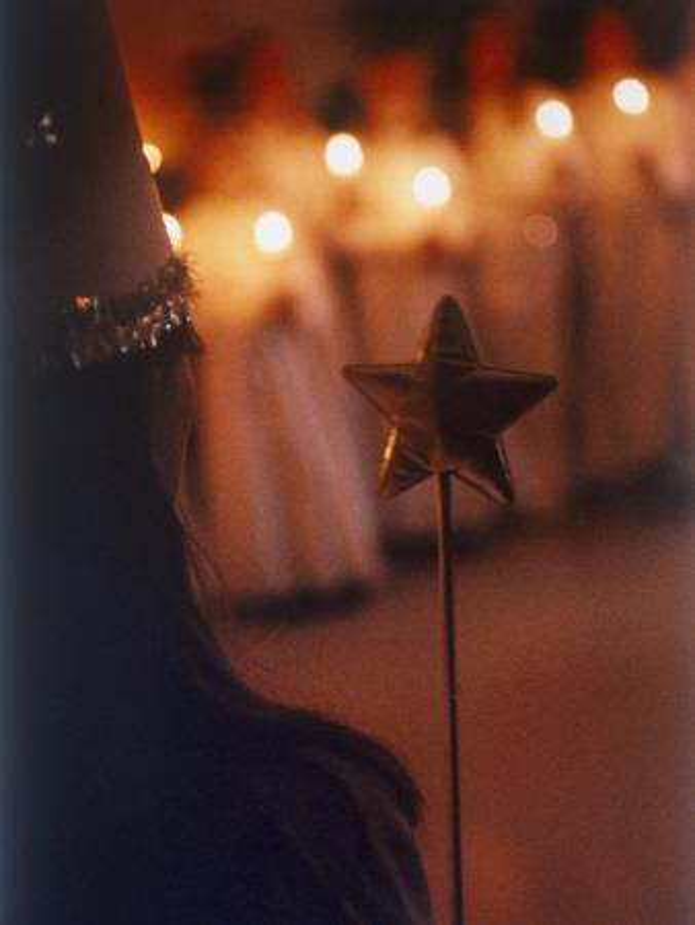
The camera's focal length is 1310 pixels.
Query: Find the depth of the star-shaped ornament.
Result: 69.2 cm.
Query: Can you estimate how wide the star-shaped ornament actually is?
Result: 10.8 cm.
